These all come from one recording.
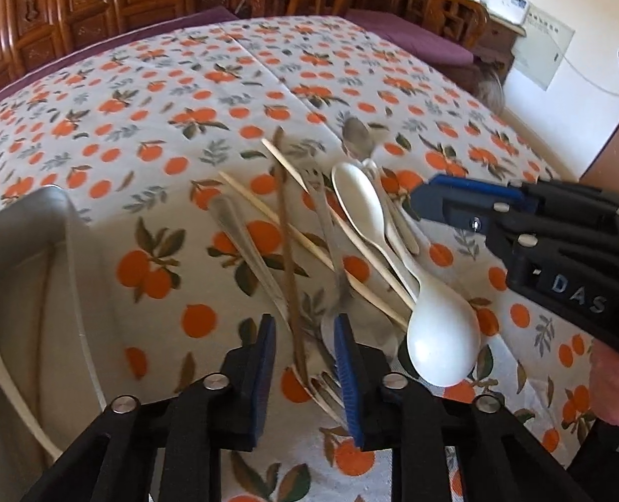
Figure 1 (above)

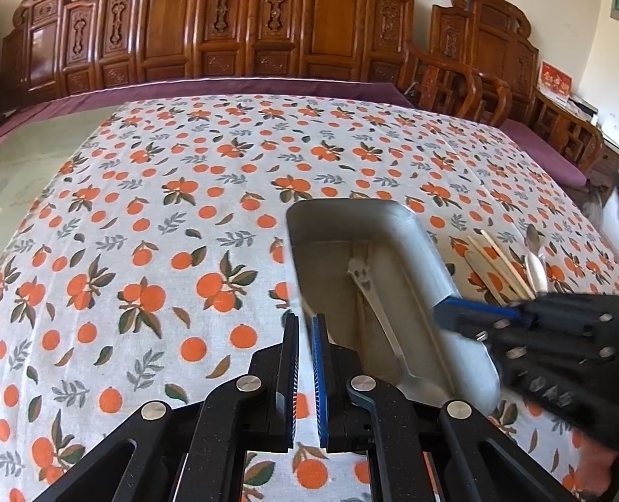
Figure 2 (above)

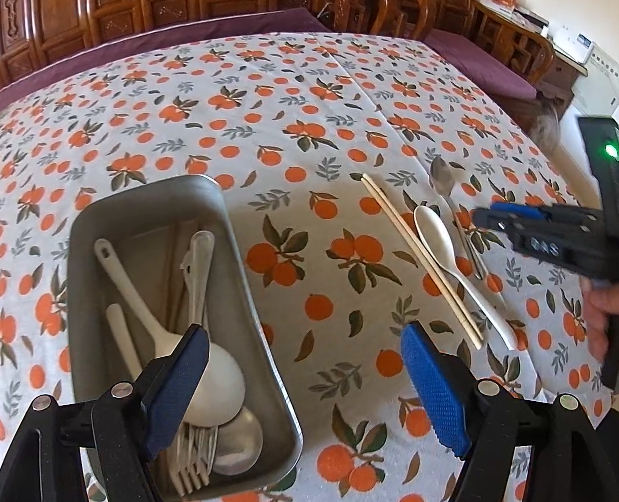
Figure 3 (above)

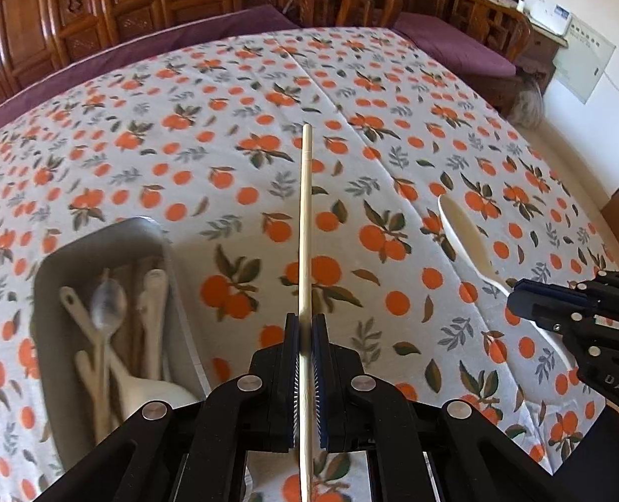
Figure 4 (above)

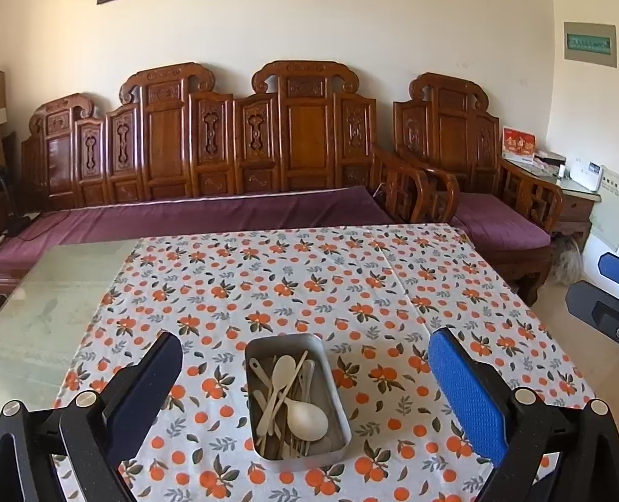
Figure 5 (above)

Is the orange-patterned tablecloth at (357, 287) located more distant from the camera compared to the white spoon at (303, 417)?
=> Yes.
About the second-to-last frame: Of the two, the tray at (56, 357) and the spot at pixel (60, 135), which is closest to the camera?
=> The tray at (56, 357).
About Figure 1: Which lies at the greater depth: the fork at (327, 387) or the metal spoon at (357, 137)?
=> The metal spoon.
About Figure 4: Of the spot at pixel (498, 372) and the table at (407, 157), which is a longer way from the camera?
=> The table at (407, 157).
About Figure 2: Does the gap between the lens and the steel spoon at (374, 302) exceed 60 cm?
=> No.
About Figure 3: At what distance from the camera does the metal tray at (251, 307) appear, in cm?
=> 16.8 cm.
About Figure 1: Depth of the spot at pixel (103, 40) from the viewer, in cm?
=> 73.0 cm.
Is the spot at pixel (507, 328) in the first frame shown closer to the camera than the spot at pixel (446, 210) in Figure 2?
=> Yes.
